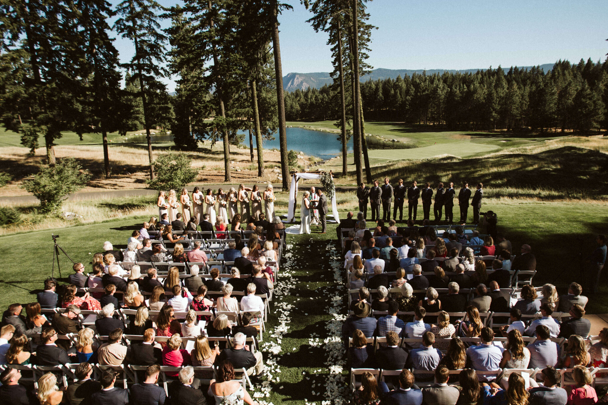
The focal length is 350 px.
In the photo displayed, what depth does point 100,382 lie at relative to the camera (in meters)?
5.43

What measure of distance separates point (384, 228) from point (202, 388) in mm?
7302

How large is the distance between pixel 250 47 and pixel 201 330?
18.3 m

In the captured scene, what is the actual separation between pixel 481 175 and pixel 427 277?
28353 millimetres

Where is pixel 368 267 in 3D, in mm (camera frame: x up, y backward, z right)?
(-1707, -9093, 1694)

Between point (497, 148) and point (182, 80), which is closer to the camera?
point (182, 80)

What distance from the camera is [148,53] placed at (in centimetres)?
3048

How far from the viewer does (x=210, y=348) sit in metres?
5.88

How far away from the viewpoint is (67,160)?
27466mm

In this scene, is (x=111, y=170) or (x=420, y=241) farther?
(x=111, y=170)

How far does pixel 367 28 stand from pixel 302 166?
1877 centimetres

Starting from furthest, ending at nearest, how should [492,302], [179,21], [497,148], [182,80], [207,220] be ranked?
[497,148] > [182,80] > [179,21] > [207,220] > [492,302]

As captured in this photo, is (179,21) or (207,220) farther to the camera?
(179,21)

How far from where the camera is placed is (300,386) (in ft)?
21.0

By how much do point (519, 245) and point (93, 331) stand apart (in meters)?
13.1

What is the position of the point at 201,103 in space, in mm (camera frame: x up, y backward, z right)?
(8144, -29779, -8441)

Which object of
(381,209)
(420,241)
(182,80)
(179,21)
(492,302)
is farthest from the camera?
(182,80)

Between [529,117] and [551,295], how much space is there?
85.4m

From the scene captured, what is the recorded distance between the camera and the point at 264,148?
6739 cm

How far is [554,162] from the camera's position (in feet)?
113

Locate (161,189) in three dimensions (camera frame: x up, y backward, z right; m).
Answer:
(0.72, -20.14, -7.93)

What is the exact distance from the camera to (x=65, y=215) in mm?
18761

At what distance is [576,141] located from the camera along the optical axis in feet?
158
